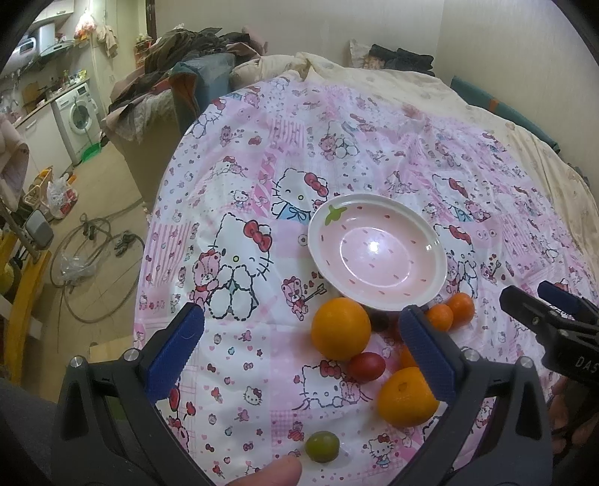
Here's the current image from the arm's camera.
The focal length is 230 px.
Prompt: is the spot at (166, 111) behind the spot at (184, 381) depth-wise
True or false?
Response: True

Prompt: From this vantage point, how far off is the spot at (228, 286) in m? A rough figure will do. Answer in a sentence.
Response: The distance from the camera to the spot at (228, 286) comes out to 0.24 m.

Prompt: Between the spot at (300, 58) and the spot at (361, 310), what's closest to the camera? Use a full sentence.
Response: In the comparison between the spot at (300, 58) and the spot at (361, 310), the closer to the camera is the spot at (361, 310).

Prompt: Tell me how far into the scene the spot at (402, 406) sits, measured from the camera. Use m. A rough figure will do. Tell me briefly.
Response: The spot at (402, 406) is at a depth of 0.15 m.

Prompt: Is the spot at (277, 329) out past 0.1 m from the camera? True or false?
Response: True

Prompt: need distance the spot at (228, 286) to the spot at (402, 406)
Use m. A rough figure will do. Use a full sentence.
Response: The estimated distance from the spot at (402, 406) to the spot at (228, 286) is 0.21 m.

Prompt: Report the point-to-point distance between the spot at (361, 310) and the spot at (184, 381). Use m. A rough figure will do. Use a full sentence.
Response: The spot at (184, 381) lies at a distance from the spot at (361, 310) of about 0.19 m.

